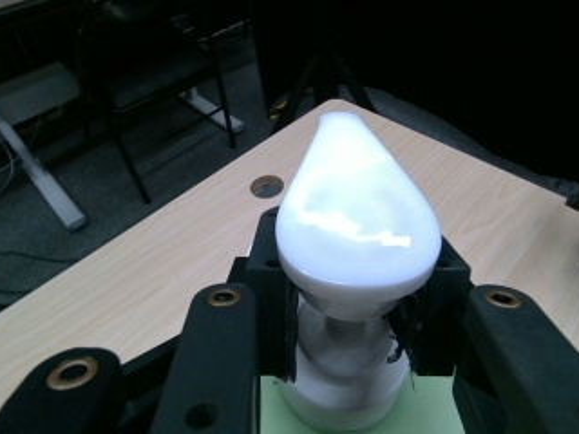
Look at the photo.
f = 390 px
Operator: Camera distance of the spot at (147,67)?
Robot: approx. 130.0 cm
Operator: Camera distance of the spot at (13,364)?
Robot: approx. 43.1 cm
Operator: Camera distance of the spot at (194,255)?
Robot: approx. 50.8 cm
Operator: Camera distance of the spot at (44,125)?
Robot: approx. 189.4 cm
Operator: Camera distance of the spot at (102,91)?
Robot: approx. 121.9 cm
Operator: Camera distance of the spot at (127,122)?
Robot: approx. 189.7 cm
